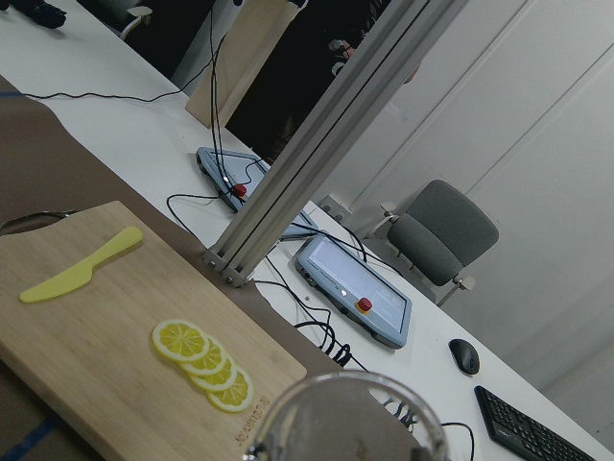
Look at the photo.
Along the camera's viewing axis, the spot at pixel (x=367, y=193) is 8.2 ft out.
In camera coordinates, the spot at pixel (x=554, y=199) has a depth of 7.3 ft.
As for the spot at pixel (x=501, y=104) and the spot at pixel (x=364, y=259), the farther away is the spot at pixel (x=501, y=104).
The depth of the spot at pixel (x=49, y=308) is 1.3 ft.
